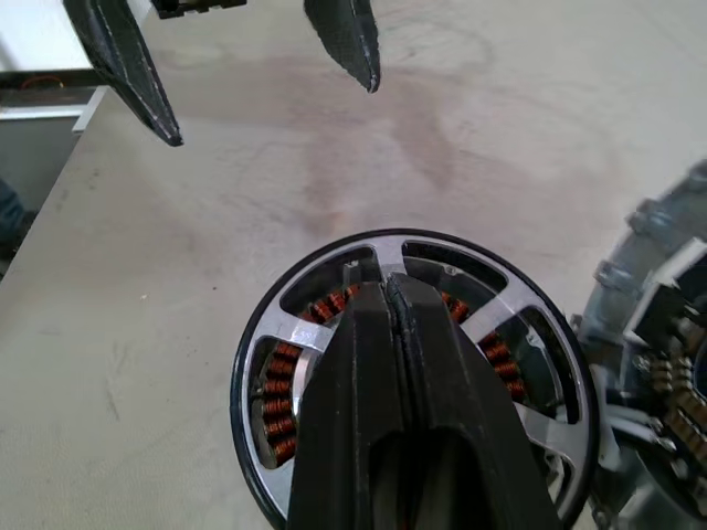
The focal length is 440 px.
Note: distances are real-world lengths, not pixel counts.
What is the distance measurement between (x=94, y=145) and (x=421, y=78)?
186 millimetres

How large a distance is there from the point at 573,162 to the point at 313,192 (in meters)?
0.131

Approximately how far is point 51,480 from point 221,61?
9.56 inches

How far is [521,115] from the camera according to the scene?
0.240m

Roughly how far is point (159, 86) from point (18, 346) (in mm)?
111

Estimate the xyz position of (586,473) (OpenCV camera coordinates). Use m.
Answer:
(0.052, 0.046, 0.095)

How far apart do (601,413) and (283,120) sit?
20.1cm

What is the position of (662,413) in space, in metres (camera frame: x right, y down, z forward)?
(0.067, 0.032, 0.092)

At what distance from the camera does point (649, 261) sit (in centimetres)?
10.2

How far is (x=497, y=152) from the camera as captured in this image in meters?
0.221

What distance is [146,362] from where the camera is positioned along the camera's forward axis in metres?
0.153

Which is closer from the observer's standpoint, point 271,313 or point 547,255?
point 271,313

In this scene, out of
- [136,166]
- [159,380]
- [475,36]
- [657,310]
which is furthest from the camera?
[475,36]

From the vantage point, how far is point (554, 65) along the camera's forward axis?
0.268 meters

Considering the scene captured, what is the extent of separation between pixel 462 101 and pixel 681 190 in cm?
16.7

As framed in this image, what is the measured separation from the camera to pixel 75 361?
6.04 inches

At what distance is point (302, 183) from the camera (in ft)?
0.685

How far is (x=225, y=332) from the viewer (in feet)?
0.524

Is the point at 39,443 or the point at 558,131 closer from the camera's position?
the point at 39,443

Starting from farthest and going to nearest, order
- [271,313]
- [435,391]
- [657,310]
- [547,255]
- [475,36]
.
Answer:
1. [475,36]
2. [547,255]
3. [271,313]
4. [657,310]
5. [435,391]

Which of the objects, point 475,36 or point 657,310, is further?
point 475,36

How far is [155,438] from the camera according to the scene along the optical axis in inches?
5.39

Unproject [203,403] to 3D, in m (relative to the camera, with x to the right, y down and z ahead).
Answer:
(-0.048, 0.046, 0.143)
